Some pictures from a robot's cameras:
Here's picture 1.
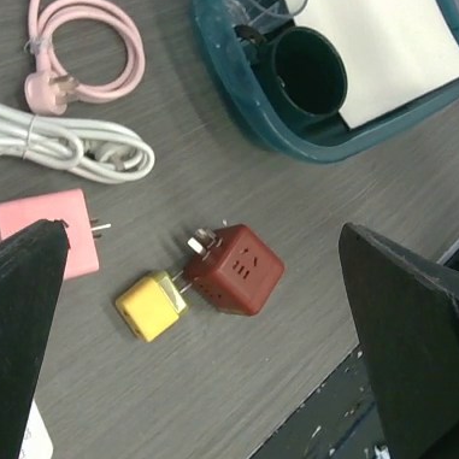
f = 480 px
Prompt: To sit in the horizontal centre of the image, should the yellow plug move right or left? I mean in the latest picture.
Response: Right.

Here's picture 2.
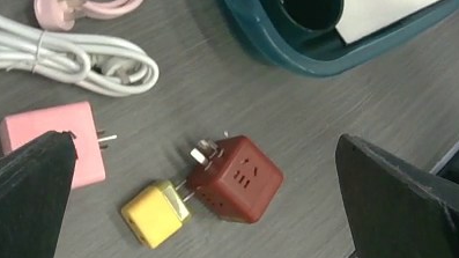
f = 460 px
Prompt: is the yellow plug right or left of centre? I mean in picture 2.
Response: Left.

